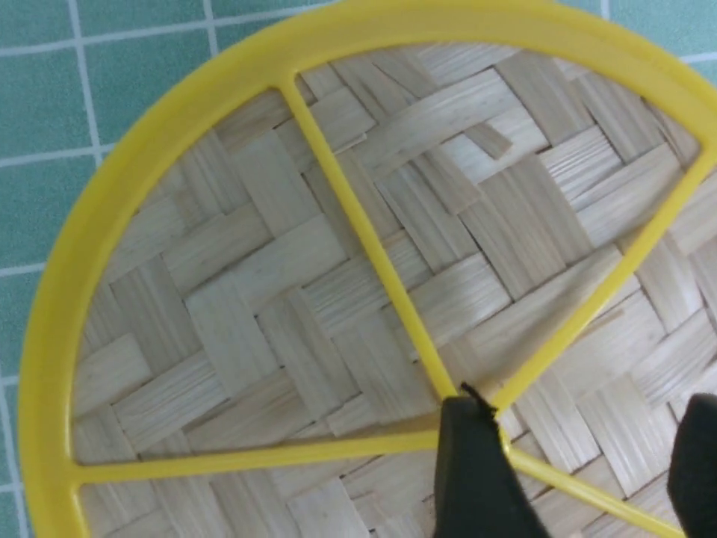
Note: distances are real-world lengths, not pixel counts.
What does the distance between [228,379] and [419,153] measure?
0.078m

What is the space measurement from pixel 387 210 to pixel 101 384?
0.089 metres

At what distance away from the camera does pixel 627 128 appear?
186 mm

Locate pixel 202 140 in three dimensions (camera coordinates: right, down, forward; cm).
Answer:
(-4.2, -3.5, 18.0)

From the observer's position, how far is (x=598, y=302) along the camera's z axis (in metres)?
0.178

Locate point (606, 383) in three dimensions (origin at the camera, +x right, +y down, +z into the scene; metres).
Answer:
(0.065, 0.030, 0.181)

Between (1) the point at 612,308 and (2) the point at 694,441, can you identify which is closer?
(2) the point at 694,441

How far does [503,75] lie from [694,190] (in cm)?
5.9

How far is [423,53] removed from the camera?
0.606ft

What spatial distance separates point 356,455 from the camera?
0.174 m

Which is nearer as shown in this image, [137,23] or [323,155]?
[323,155]

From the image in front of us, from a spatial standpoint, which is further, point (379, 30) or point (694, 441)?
point (379, 30)

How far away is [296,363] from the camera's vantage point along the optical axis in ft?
0.573

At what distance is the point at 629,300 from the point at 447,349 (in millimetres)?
50

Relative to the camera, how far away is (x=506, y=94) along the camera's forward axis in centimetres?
18.4

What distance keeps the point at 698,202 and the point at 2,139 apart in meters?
0.226

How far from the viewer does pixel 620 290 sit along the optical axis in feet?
0.597

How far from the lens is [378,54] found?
18.5 centimetres

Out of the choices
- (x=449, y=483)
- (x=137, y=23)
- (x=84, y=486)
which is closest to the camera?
(x=449, y=483)

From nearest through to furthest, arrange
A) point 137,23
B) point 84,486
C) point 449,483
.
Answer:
point 449,483
point 84,486
point 137,23

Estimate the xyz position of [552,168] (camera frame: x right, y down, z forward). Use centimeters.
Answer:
(5.1, -2.7, 18.4)

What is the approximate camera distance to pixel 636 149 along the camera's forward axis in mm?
186

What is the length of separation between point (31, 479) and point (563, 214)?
156mm
